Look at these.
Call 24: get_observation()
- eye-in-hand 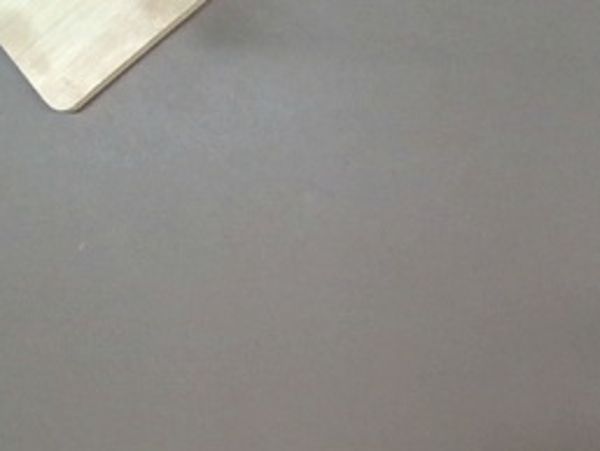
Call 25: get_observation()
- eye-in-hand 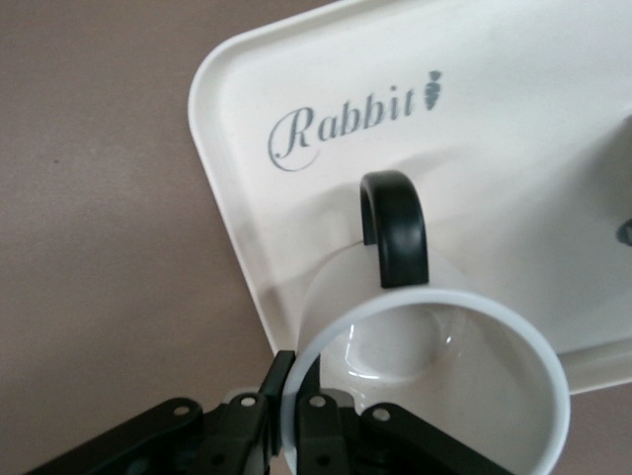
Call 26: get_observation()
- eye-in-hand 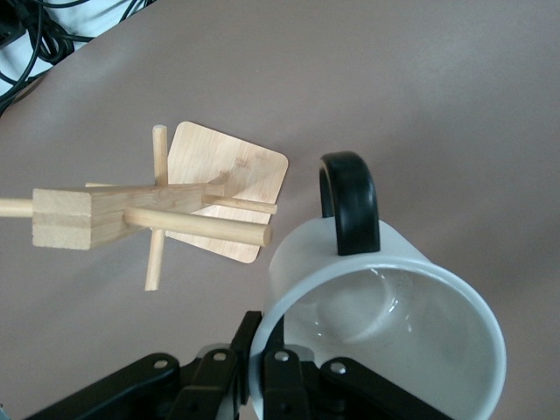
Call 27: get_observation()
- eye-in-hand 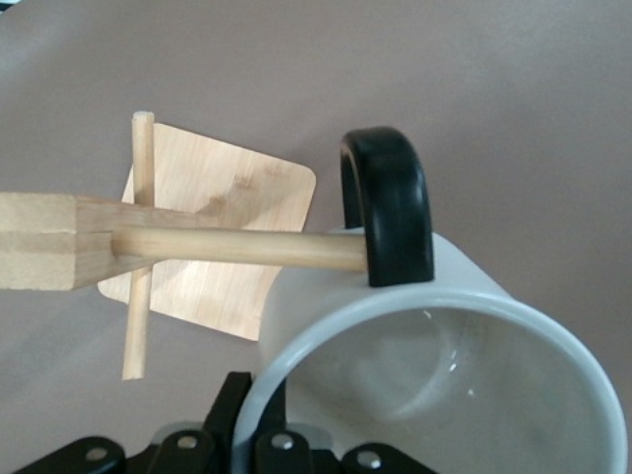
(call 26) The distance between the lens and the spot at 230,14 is 45.8 cm.
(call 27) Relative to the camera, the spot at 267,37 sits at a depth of 46.7 cm.
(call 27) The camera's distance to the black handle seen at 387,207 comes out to 12.0 cm.
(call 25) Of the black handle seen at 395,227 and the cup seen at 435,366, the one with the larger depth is the cup.
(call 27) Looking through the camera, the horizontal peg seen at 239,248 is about 14.6 cm away.
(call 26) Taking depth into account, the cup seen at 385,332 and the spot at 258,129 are 34.7 cm apart.
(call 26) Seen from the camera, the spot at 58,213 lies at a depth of 14.3 cm.
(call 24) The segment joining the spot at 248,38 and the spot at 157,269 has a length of 17.0 cm.
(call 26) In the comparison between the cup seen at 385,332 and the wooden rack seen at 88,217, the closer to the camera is the wooden rack.
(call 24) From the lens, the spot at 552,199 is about 61.0 cm away.
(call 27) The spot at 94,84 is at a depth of 45.6 cm.
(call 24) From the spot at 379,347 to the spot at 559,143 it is 18.5 cm.
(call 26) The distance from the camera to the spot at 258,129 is 47.3 cm.
